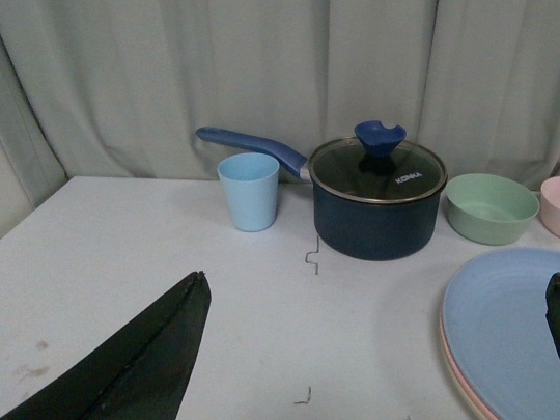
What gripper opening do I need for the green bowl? about 4.5 inches
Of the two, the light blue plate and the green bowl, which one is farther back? the green bowl
